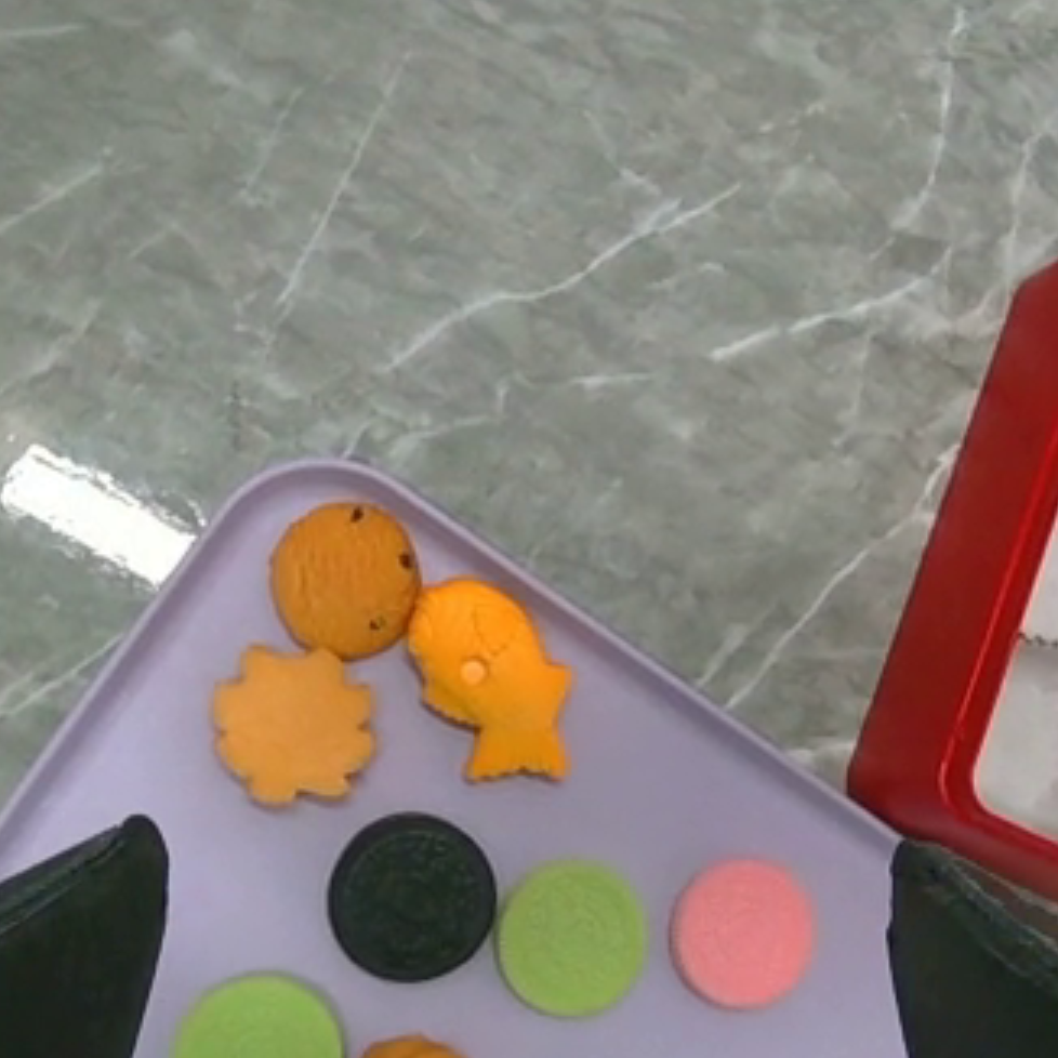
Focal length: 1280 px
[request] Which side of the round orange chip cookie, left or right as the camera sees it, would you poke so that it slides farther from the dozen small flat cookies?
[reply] right
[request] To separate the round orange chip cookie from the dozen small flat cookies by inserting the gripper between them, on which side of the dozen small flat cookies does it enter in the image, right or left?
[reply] left
